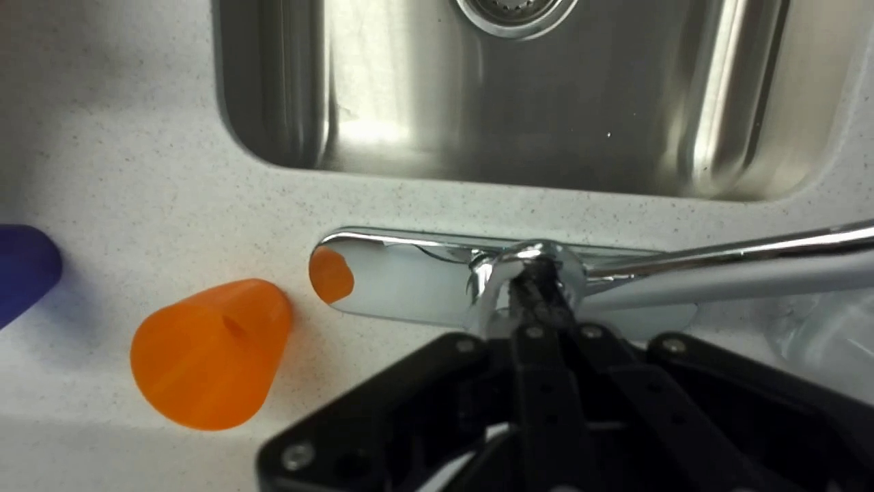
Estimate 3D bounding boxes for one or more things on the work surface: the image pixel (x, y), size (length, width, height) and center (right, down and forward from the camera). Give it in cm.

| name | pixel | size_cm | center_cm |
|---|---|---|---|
| orange plastic cup | [209, 359] | [7.7, 7.6, 7.8] | [-13.0, 5.9, 31.7] |

